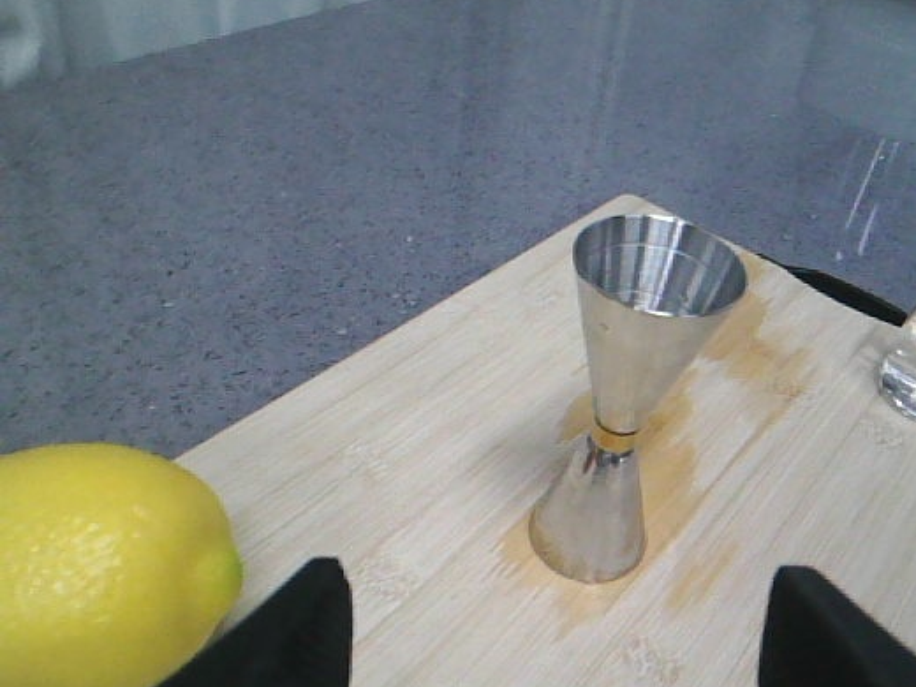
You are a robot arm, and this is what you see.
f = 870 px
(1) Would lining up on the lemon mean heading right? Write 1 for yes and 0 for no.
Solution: 0
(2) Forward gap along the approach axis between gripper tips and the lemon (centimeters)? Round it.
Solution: Looks like 8 cm.
